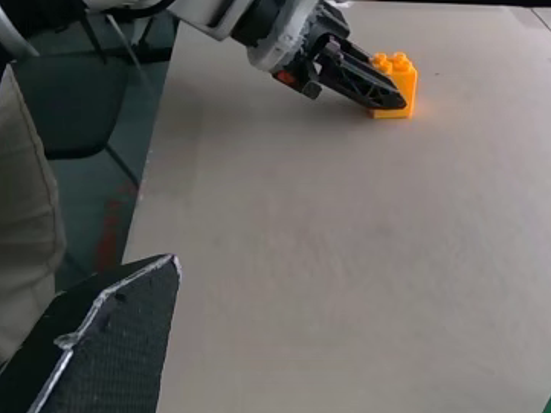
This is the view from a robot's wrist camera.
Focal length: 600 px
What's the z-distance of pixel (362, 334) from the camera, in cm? I'd estimate 29.9 centimetres.
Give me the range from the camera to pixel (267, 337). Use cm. Looks like 29.8 centimetres.
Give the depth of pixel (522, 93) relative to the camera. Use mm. Roughly 514 millimetres from the viewpoint.
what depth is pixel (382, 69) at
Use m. I'd say 0.472 metres.
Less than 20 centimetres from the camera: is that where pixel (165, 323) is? Yep
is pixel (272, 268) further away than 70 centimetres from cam Nope
